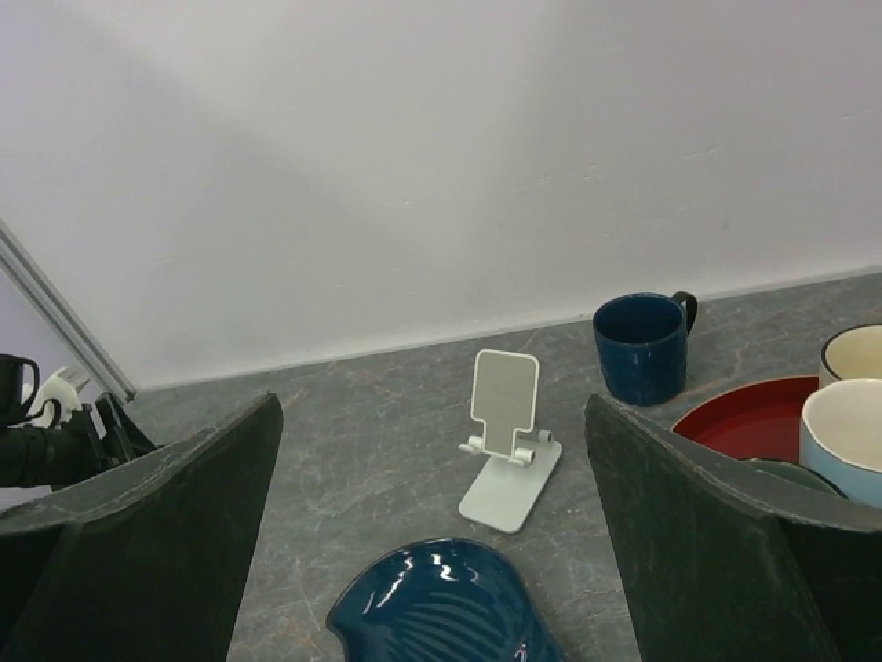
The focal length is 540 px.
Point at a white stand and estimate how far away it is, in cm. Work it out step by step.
Pixel: (503, 493)
Edge pixels: (495, 528), (528, 354)
Size in the image = sqrt((528 - 495)**2 + (528 - 354)**2) = 177 px
Physical size ~ 15.9 cm
Distance = focal length * physical size / size in the image = 540 * 15.9 / 177 = 48.5 cm
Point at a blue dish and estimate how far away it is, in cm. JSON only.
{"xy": [445, 599], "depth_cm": 42.9}
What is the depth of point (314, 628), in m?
0.458
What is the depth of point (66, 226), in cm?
77.6
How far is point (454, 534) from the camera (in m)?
0.494
